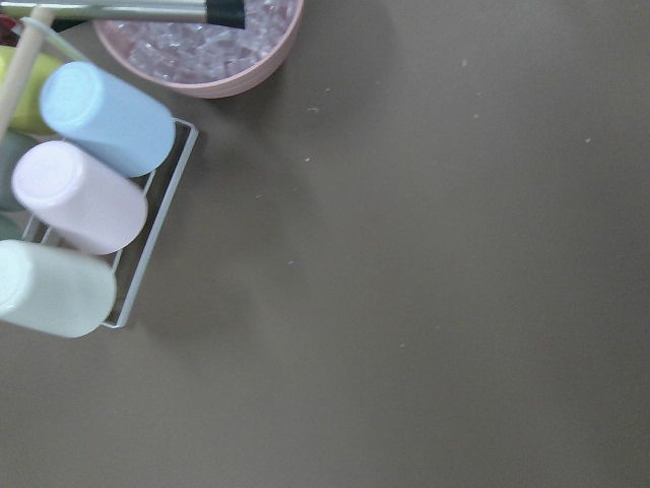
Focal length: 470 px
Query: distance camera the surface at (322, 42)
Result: approximately 50.4 centimetres
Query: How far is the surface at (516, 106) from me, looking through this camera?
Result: approximately 48.5 centimetres
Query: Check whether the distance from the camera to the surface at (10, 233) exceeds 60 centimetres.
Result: no
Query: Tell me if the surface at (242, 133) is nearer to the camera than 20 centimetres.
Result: no
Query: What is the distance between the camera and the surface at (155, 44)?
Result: approximately 45.0 centimetres
